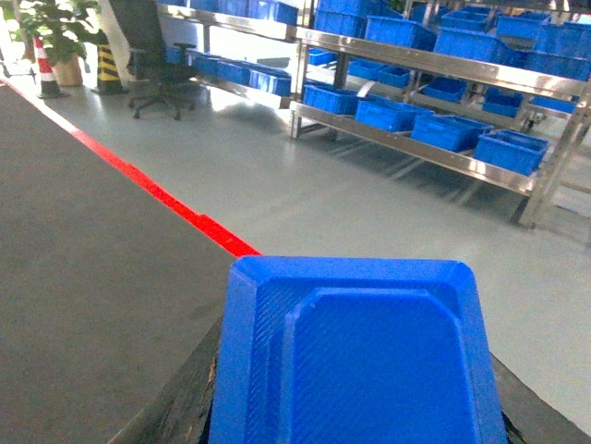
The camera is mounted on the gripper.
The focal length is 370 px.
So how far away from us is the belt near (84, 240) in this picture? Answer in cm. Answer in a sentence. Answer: In camera coordinates, the belt near (84, 240) has a depth of 56.4 cm.
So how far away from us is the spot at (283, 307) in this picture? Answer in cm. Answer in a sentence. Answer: In camera coordinates, the spot at (283, 307) has a depth of 6.5 cm.
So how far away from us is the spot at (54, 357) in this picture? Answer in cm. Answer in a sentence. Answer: In camera coordinates, the spot at (54, 357) has a depth of 38.6 cm.
